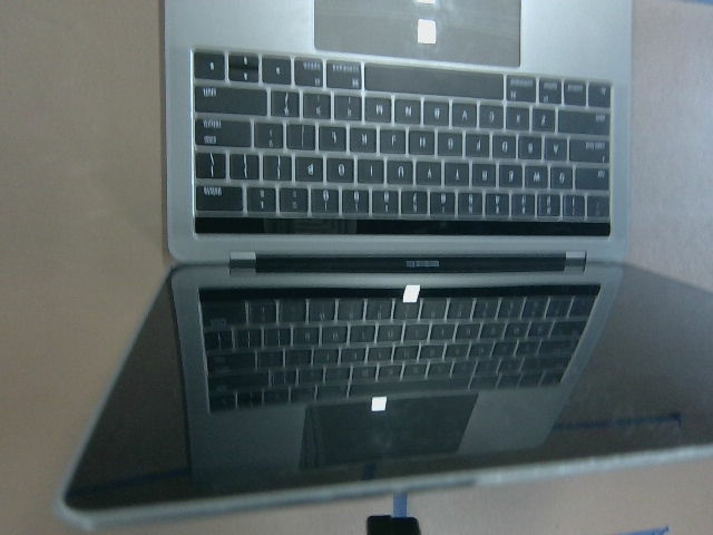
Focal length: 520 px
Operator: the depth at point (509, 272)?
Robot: I'd estimate 33.3 cm.
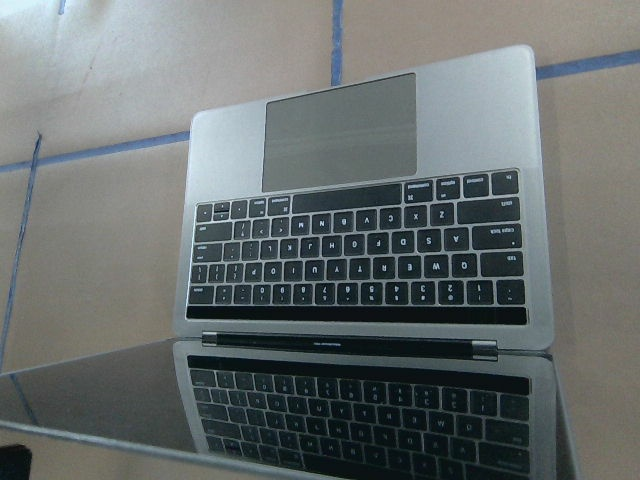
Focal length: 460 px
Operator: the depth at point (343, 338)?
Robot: I'd estimate 34.2 cm.
